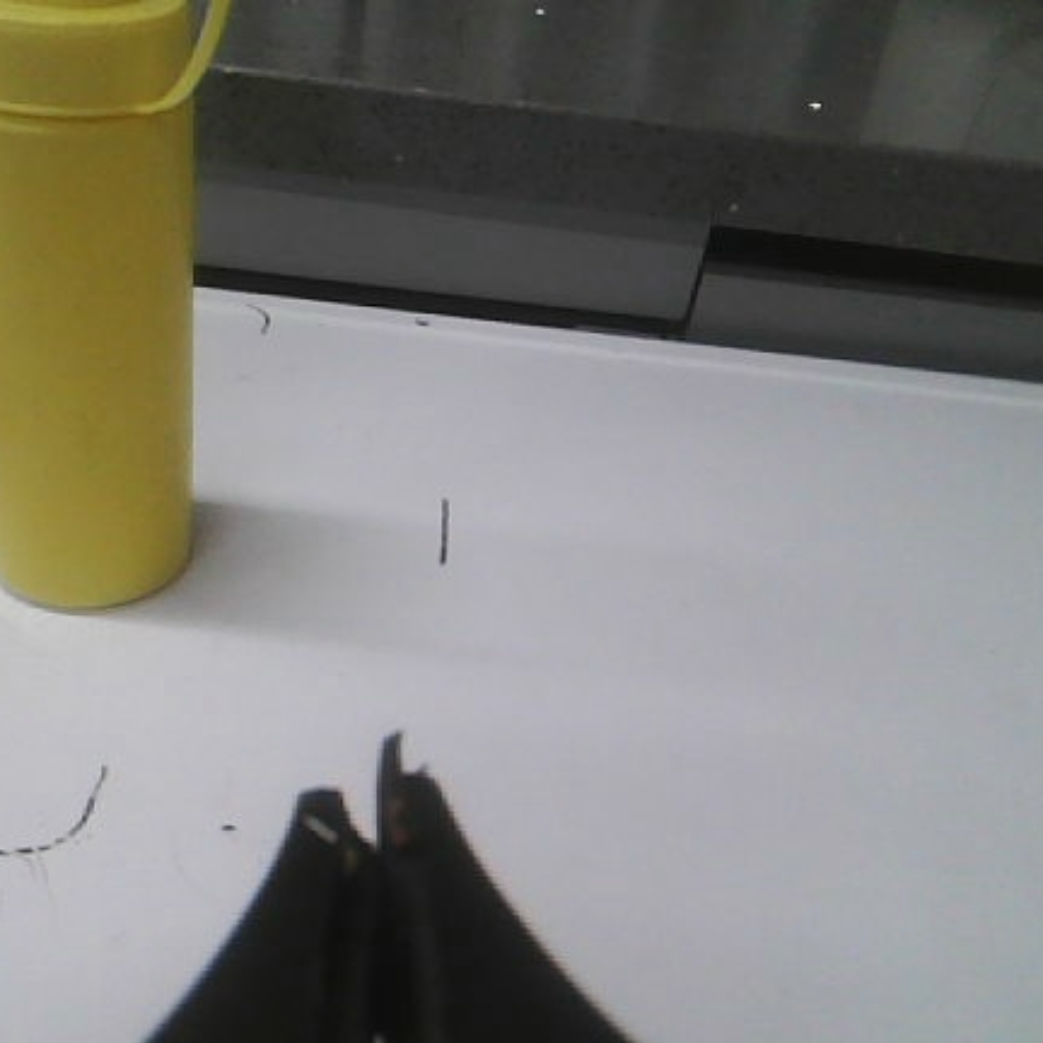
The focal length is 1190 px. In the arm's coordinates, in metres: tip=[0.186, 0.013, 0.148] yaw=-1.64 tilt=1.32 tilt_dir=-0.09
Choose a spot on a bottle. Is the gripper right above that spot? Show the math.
Bottle: at (63, 300)
Where the gripper would land: below the picture
Offset right in the picture ≈ -0.069 m
Offset up in the picture ≈ 0.192 m
Picture right, in the arm's axes = (cos(yaw), sin(yaw)) = (cos(-1.64), sin(-1.64)) = (-0.069, -0.998)
Picture up, in the arm's axes = (-sin(yaw), cos(yaw)) = (0.998, -0.069)
Move = offset right · picture right + offset up · picture up = -0.069 · (-0.069, -0.998) + 0.192 · (0.998, -0.069) = (0.196, 0.056) m
Goal = tip + move = (0.186, 0.013) + (0.196, 0.056) = (0.382, 0.069) m
Distance to move = √(0.196² + 0.056²) = 0.204 m
Lined up (within 0.02 m)? 0.204 ≥ 0.02, so no
